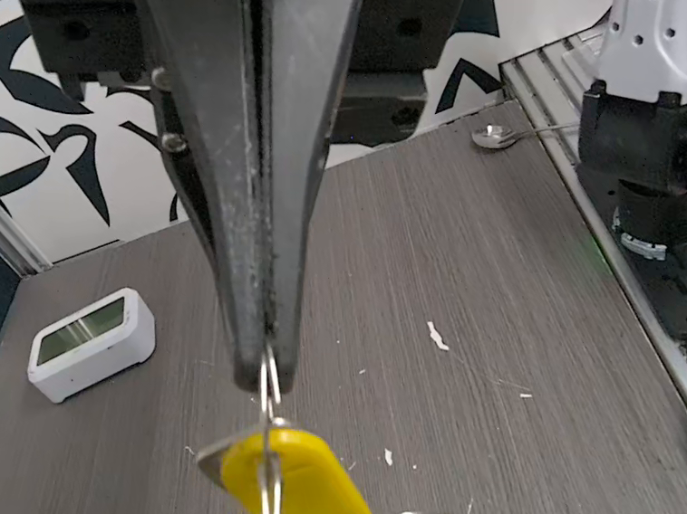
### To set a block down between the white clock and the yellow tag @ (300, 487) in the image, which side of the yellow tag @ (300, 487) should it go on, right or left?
left

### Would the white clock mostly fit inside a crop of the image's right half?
no

